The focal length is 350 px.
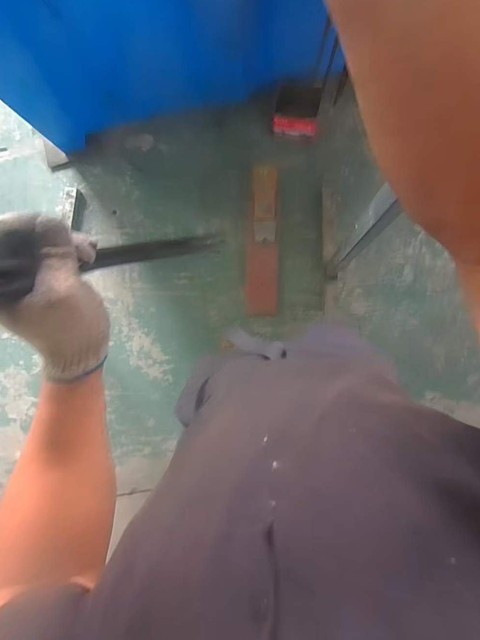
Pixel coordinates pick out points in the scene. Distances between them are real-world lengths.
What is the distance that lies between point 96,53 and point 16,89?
1.080 ft

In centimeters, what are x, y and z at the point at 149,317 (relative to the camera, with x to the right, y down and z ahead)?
(-39.7, -1.8, 155.7)

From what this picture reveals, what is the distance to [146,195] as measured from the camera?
1.59m

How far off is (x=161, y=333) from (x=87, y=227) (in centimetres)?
57.1

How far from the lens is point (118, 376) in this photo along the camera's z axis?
5.116 feet

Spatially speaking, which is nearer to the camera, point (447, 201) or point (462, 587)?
point (462, 587)

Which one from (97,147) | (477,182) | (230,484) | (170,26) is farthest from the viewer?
(97,147)

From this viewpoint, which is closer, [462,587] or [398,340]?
[462,587]

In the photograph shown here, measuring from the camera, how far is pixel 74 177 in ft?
5.11

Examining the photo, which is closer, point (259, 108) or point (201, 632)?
point (201, 632)

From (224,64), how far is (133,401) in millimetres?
1456

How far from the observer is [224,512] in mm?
234

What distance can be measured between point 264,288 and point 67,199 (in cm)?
95.6

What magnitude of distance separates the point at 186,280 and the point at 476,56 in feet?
4.76

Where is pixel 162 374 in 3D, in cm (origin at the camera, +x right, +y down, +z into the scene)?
(-33.7, 23.5, 155.8)

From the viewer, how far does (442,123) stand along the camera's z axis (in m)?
0.16

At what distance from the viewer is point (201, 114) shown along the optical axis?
4.861 ft

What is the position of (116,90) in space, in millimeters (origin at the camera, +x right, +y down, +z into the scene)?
(-517, -964, 1425)

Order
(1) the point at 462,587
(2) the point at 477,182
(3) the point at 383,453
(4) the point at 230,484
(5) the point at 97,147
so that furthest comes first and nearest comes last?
(5) the point at 97,147 > (4) the point at 230,484 > (3) the point at 383,453 > (2) the point at 477,182 > (1) the point at 462,587

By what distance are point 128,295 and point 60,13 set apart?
1.05 metres

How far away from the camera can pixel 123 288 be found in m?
1.58

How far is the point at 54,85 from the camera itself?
1.36 metres

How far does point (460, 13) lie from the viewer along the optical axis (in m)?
0.13
